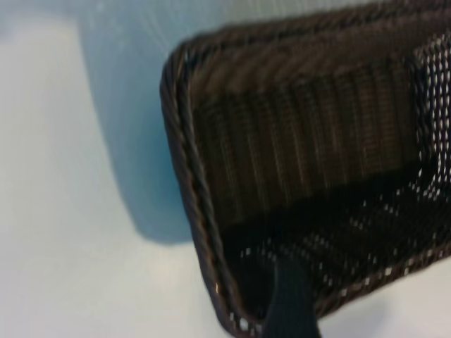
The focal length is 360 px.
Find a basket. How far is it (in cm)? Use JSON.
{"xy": [307, 123], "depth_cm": 34.1}
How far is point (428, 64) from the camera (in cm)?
36.7
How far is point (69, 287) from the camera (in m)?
0.298
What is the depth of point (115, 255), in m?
0.310
